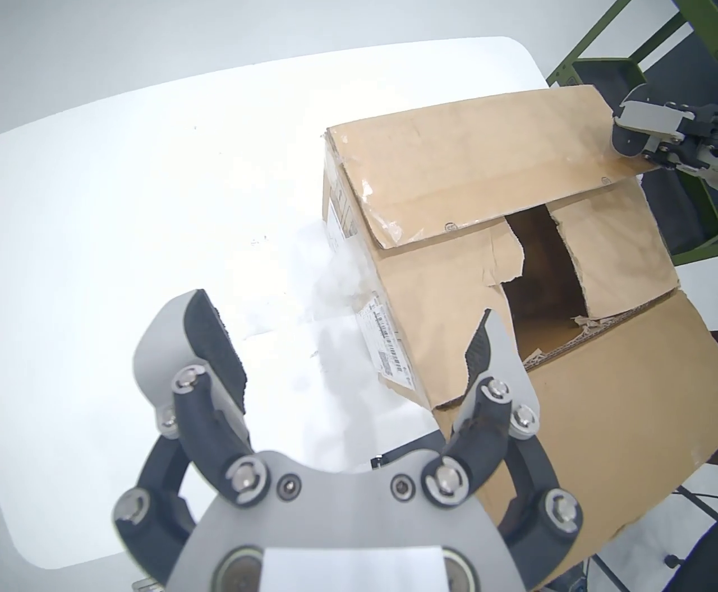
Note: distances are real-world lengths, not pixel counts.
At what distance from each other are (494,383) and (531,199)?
0.209 m

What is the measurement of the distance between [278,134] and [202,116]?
0.112 metres

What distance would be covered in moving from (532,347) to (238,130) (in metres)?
0.454

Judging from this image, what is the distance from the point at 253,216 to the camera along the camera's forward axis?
0.359 m

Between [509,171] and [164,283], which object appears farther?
[164,283]

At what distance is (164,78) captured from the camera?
1.216ft

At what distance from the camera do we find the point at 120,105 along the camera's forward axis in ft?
1.164

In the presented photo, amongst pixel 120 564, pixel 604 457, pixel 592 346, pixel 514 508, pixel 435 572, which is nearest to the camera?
pixel 435 572

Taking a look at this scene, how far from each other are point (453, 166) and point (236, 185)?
0.283 meters

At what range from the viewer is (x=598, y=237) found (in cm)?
24.1

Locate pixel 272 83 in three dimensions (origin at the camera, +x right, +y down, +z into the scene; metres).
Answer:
(-0.115, -0.326, 0.391)

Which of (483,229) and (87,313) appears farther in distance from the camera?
(87,313)

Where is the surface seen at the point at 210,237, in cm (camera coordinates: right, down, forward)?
(-18.2, -8.0, 34.7)

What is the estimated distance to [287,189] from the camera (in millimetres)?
370

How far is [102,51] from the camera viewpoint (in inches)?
14.41

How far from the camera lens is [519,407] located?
8.1cm

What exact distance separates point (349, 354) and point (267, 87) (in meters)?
0.412

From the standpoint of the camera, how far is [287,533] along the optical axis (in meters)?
0.049

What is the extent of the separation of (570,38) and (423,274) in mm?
1782

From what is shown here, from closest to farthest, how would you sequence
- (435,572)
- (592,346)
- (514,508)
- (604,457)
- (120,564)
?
(435,572) < (514,508) < (604,457) < (592,346) < (120,564)

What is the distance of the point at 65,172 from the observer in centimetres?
33.1

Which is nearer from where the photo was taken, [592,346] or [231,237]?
[592,346]

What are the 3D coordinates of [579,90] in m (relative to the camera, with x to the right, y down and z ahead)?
(0.244, -0.219, 0.255)
